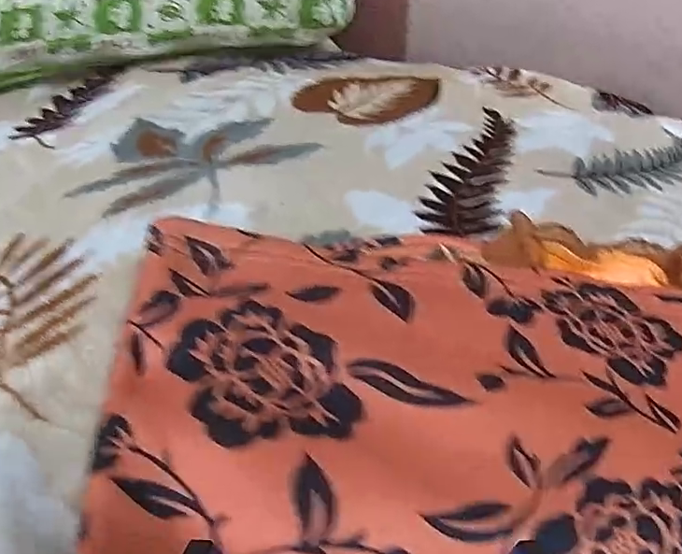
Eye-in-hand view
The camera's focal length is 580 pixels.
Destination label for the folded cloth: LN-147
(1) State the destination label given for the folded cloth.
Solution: The destination label for the folded cloth is LN-147.
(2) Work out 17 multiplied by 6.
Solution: 17 multiplied by 6 is 102.
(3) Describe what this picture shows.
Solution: A folded orange cloth with a dark floral print lies on a beige sheet patterned with leaves, with a green-and-white patterned item at the top left and a bit of yellow-orange material at the right.
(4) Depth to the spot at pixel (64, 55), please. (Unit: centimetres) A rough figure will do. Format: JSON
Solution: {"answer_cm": 49}
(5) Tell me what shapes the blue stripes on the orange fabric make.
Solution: The orange fabric has no blue stripes; it is printed with dark flowers and leaves.
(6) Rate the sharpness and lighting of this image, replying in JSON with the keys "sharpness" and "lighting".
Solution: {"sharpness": "slightly soft", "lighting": "bright enough to see clearly"}
